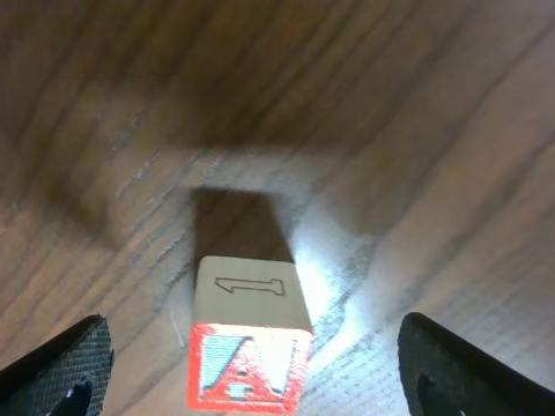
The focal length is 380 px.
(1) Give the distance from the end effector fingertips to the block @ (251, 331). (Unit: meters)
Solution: 0.008 m
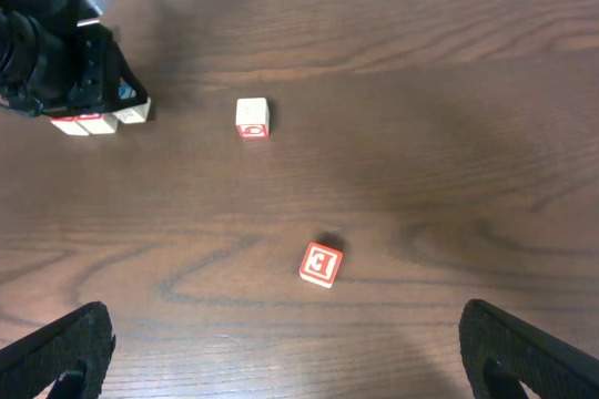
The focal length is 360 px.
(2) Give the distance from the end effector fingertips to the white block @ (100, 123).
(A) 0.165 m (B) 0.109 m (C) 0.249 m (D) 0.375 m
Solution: D
